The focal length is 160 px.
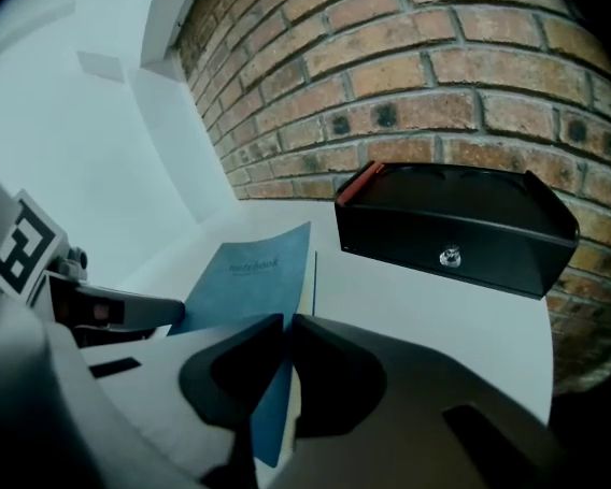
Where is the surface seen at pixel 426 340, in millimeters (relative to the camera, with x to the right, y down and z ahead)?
(97, 76, 104)

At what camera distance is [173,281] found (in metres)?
0.272

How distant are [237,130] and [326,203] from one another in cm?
33.7

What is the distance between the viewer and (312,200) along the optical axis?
15.16 inches

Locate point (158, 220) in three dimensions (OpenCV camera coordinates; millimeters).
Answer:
(-519, -80, 442)

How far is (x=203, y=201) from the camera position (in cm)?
54.2

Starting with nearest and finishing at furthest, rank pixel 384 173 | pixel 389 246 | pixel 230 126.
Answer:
pixel 389 246 < pixel 384 173 < pixel 230 126

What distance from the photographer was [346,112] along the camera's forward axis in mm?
215

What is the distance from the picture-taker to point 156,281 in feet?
0.960

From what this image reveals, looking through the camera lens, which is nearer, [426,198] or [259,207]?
[426,198]

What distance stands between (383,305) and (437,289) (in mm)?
56

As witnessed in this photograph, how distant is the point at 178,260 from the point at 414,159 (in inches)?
21.05

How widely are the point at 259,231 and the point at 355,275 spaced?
0.731 feet

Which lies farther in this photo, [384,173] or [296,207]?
[296,207]

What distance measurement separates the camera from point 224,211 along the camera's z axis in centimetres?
55.6

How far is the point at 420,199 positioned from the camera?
13.9 centimetres

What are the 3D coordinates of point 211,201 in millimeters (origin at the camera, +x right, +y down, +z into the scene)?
(-368, -168, 561)

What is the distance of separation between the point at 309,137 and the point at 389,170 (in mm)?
169

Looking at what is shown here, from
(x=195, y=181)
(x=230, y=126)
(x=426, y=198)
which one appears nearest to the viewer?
(x=426, y=198)

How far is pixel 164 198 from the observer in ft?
1.438

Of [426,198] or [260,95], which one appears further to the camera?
[260,95]

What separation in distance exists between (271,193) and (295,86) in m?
0.292

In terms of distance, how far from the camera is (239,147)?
16.54 inches
